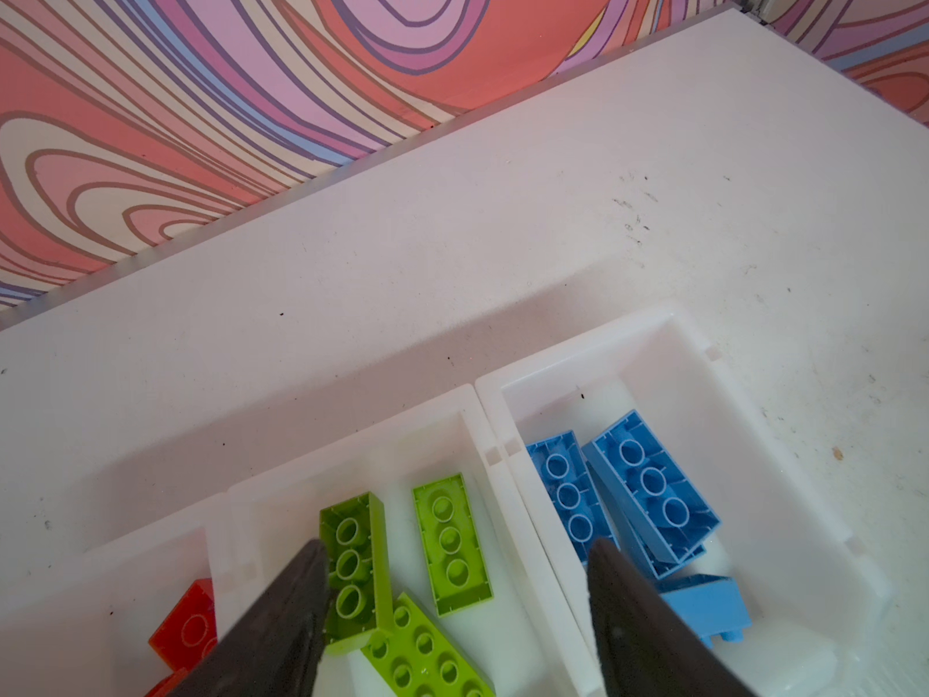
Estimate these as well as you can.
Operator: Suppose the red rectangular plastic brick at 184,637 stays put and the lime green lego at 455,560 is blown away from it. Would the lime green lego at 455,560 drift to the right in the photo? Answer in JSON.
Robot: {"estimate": "yes"}
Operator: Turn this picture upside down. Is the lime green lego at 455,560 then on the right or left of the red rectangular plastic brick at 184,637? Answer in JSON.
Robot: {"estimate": "left"}
